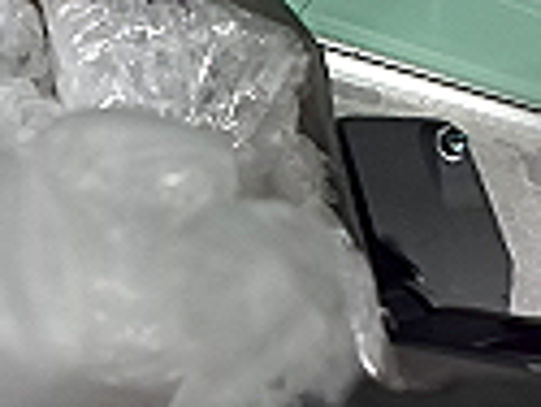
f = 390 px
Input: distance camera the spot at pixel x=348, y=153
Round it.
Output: 59 centimetres
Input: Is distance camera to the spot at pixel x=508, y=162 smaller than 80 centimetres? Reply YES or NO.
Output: NO
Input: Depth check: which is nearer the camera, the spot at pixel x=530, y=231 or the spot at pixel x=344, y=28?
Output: the spot at pixel x=344, y=28
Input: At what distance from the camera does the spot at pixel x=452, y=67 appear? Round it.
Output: 102 centimetres
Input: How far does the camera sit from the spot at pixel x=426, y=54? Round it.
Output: 97 centimetres
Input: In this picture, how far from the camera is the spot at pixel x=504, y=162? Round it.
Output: 114 centimetres
